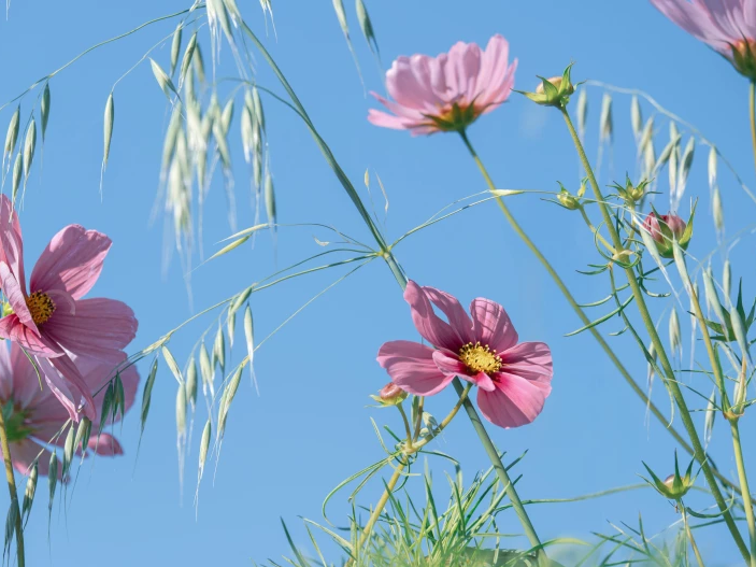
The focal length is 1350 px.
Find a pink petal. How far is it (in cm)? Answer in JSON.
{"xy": [0, 237], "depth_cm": 41.6}
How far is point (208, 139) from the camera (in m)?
0.367
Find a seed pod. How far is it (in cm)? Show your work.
Location: (108, 128)
Opposite edges: (104, 168), (111, 93)
Apparent size = √((111 − 104)² + (168 − 93)²) = 75 px
Real size ≈ 2.3 cm
Depth = focal length × real size ÷ apparent size = 1350 × 2.3 ÷ 75 = 41.4 cm
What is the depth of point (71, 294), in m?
0.456
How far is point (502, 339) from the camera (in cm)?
41.8
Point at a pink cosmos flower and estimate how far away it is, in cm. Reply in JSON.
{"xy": [55, 299], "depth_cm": 45.1}
